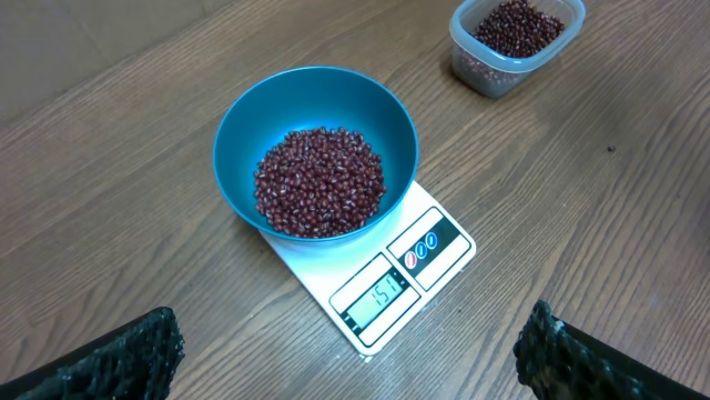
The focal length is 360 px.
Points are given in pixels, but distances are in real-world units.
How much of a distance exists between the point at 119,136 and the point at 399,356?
0.393 m

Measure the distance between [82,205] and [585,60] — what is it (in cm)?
64.2

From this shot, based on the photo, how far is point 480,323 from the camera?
0.336m

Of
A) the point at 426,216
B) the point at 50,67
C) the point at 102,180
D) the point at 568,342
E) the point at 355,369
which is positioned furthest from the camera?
the point at 50,67

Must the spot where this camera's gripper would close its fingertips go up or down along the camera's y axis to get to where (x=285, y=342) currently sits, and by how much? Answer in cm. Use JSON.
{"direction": "down", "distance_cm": 9.4}

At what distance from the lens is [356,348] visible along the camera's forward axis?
31.1 centimetres

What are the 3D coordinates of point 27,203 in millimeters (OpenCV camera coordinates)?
(-349, 3, 377)

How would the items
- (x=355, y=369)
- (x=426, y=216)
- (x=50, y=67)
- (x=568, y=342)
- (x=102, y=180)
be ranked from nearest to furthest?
(x=568, y=342) < (x=355, y=369) < (x=426, y=216) < (x=102, y=180) < (x=50, y=67)

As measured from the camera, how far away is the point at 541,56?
38.7 centimetres

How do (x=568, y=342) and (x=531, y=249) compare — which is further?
(x=531, y=249)

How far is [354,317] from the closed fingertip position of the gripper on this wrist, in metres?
0.234

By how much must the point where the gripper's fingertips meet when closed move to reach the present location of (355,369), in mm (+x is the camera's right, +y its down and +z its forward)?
(0, 114, 221)

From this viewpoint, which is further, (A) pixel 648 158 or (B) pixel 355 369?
(A) pixel 648 158

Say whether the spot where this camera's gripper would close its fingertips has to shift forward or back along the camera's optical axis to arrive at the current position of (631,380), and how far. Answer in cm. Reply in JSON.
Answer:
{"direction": "back", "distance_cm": 3.4}

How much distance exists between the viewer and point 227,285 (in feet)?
1.133

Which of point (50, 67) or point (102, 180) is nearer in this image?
point (102, 180)

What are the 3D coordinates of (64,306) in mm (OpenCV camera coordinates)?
(-273, 98, 333)

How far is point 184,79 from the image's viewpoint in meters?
0.457

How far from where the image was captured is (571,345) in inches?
3.03

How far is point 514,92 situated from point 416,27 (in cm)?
16.5

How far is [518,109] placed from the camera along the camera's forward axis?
44.7 cm

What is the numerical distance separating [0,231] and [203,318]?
9.29 inches

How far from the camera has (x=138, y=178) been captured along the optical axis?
393mm

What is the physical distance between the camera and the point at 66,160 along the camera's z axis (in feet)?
1.314

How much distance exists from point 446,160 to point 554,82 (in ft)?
0.647

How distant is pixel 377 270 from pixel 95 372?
27.8 cm

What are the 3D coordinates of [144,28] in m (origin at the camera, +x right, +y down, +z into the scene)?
(-0.276, -0.224, 0.463)
